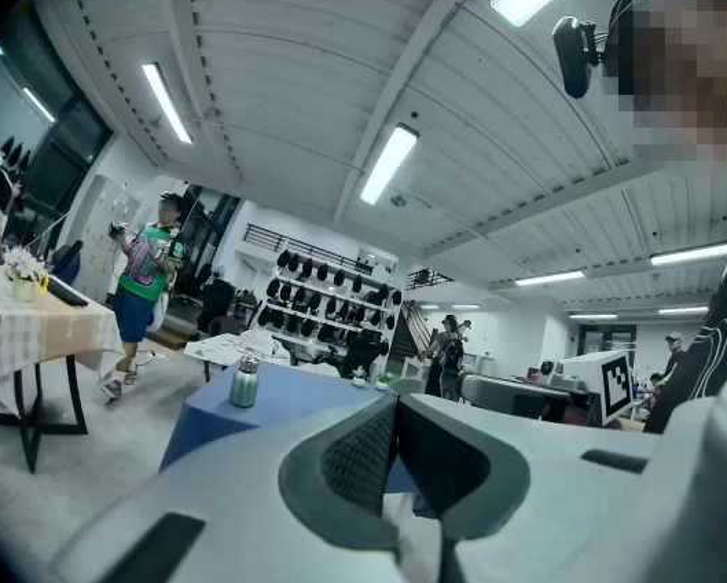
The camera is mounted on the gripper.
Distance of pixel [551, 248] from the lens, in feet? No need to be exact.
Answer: 8ft
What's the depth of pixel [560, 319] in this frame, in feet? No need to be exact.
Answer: 13ft
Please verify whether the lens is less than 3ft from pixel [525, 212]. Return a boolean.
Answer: False
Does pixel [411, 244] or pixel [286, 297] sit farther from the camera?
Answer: Pixel [411, 244]
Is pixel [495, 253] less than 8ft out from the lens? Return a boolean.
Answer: False
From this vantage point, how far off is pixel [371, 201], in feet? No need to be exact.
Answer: 8ft
